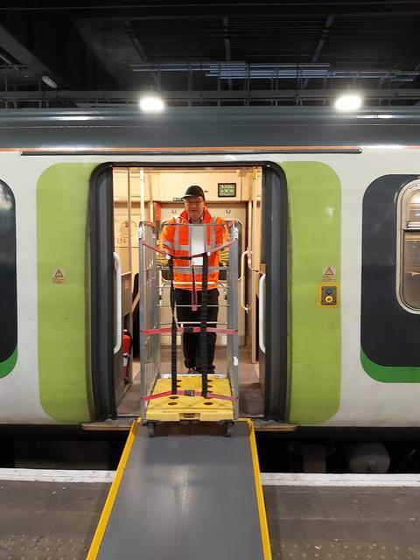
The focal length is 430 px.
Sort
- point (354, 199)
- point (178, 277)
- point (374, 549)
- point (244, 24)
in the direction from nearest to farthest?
point (374, 549), point (354, 199), point (178, 277), point (244, 24)

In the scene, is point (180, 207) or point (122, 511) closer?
point (122, 511)

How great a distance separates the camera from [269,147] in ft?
10.4

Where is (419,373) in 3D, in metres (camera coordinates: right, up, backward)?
(1.53, -0.68, -3.15)

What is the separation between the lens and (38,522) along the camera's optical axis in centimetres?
247

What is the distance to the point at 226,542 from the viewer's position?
2137 millimetres

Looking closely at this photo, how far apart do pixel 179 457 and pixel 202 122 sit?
2.35 meters

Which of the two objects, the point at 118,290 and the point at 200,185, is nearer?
the point at 118,290

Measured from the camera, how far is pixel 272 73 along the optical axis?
6148 millimetres

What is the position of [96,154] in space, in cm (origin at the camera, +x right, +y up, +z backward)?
(-83, 92, -316)

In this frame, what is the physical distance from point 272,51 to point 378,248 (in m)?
3.83

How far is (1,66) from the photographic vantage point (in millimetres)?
5938

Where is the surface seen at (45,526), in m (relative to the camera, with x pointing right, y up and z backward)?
(-0.93, -1.39, -2.45)

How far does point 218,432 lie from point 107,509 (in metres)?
0.89

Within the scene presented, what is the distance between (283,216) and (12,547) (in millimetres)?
2621

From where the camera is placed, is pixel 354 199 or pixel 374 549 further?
pixel 354 199

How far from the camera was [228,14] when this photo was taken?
4.54m

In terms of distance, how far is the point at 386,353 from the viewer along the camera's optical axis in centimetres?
314

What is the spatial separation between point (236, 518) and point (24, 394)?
184 cm

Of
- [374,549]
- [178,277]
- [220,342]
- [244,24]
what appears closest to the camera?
[374,549]

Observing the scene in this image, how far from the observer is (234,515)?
2.29 metres

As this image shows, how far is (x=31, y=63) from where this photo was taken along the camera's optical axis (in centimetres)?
532

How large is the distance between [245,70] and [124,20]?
1891mm
